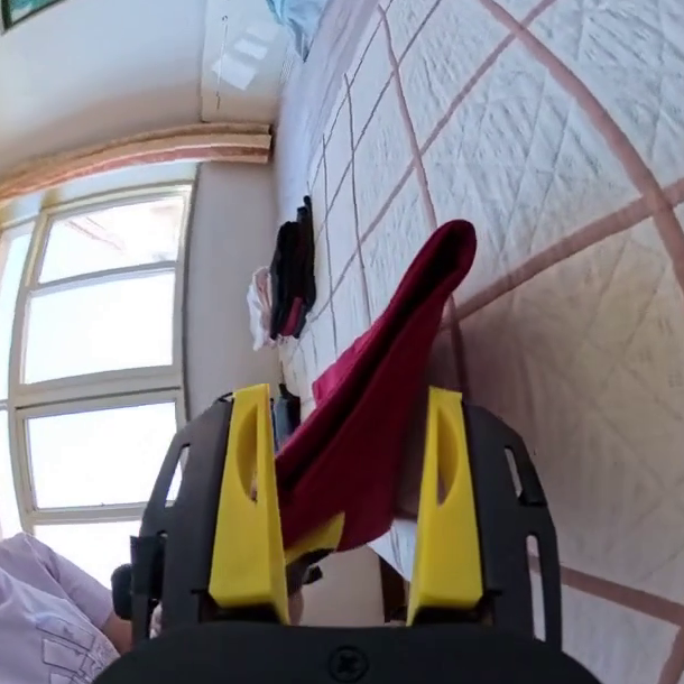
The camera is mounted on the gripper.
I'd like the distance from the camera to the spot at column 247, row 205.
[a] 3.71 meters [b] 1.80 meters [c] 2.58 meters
b
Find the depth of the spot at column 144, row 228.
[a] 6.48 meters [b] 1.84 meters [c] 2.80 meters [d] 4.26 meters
b
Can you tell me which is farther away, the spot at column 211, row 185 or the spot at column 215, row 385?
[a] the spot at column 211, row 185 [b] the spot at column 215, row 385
a
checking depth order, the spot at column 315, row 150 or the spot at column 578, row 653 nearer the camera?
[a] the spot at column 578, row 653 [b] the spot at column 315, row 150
a
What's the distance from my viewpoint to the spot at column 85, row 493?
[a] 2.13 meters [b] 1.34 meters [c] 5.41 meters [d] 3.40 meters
b
